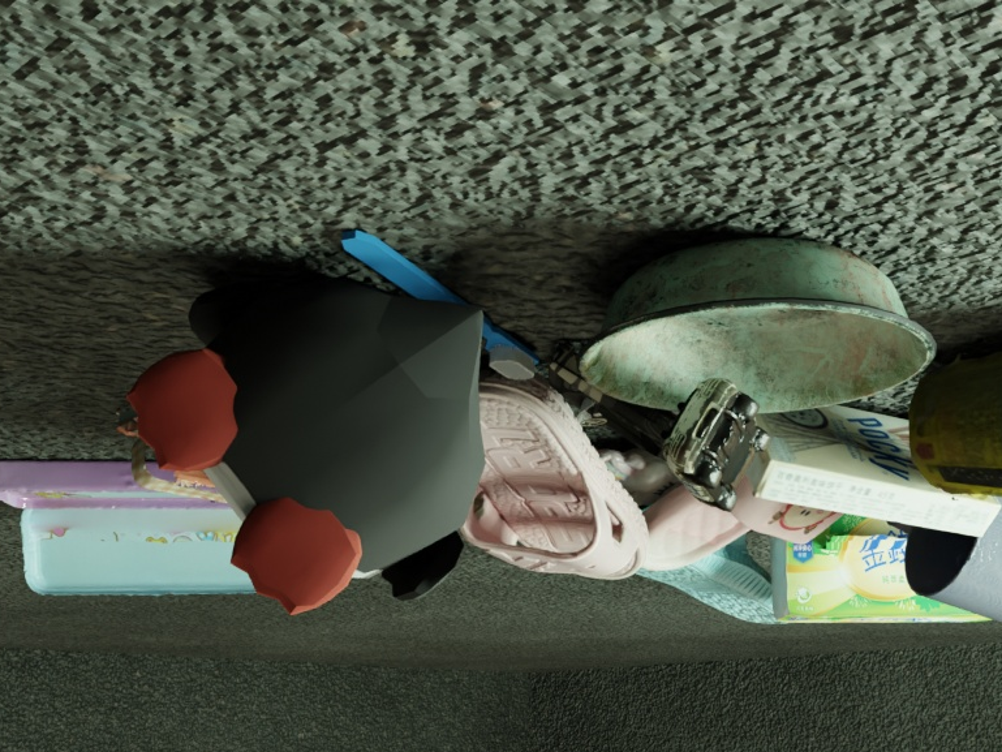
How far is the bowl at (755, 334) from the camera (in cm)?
53.5
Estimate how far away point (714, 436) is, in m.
0.549
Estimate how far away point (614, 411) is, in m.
0.604
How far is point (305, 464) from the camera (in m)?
0.500
